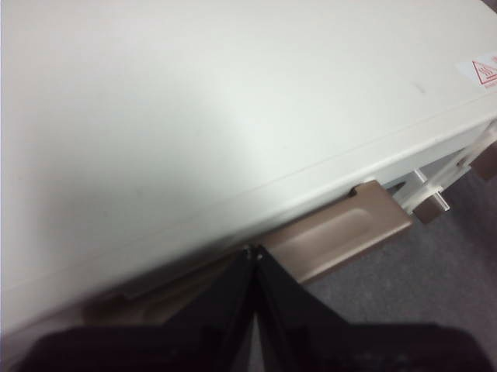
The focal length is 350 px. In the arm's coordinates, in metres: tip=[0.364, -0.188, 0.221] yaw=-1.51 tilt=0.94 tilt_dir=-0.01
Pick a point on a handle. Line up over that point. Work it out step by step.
Handle: at (342, 233)
Spot straight below the gripper: (255, 275)
Error right in the picture ≈ 0.038 m
Error up in the picture ≈ 0.023 m
Picture right, in the arm's axes = (cos(yaw), sin(yaw)) = (cos(-1.51), sin(-1.51)) = (0.061, -0.998)
Picture up, in the arm's axes = (-sin(yaw), cos(yaw)) = (0.998, 0.061)
Move = error right × picture right + error up × picture up = 0.038 × (0.061, -0.998) + 0.023 × (0.998, 0.061) = (0.025, -0.037) m
Target = tip + move = (0.364, -0.188) + (0.025, -0.037) = (0.389, -0.225) m
Distance to move = √(0.025² + (-0.037)²) = 0.045 m
Lined up to begin with (within 0.02 m)? 0.045 ≥ 0.02, so no
